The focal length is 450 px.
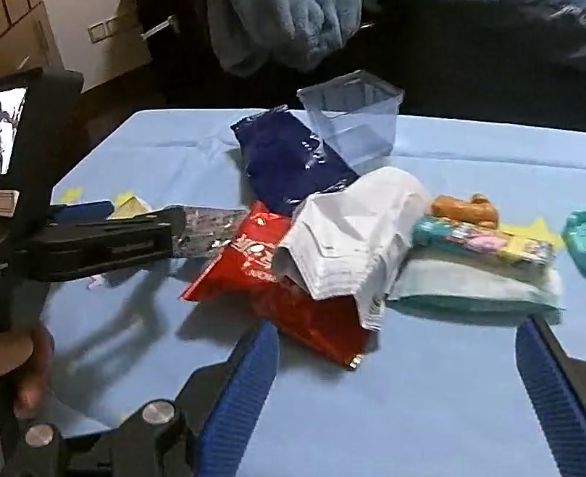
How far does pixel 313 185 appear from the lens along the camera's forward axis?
0.319 m

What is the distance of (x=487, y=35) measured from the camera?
0.605 m

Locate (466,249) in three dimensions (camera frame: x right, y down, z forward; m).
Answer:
(0.093, 0.007, 0.228)

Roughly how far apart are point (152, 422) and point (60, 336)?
0.789ft

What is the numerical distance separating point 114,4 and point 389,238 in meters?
2.142

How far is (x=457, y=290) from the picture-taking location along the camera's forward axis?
22.1cm

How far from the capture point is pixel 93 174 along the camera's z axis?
0.427 meters

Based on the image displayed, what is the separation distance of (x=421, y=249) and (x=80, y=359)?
225 mm

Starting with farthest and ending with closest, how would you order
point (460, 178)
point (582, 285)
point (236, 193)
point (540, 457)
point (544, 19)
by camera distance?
point (544, 19) > point (236, 193) > point (460, 178) > point (582, 285) > point (540, 457)

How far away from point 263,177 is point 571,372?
26.7 centimetres

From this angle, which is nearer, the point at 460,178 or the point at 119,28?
the point at 460,178

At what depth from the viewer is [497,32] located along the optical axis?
0.583 m

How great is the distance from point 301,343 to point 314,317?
2.1cm

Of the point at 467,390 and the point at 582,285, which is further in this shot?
the point at 582,285

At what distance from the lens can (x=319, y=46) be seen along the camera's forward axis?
72.9 cm

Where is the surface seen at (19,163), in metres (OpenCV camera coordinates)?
(-0.132, -0.031, 0.179)

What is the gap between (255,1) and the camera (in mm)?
655

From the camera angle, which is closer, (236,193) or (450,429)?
(450,429)

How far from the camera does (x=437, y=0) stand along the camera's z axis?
2.167ft

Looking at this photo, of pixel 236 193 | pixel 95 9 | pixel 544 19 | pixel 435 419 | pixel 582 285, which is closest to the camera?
pixel 435 419

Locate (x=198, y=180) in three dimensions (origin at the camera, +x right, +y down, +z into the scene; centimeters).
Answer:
(-8.2, -4.8, 37.5)

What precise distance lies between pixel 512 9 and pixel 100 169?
0.593 m

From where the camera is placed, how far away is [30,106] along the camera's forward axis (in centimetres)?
18.1
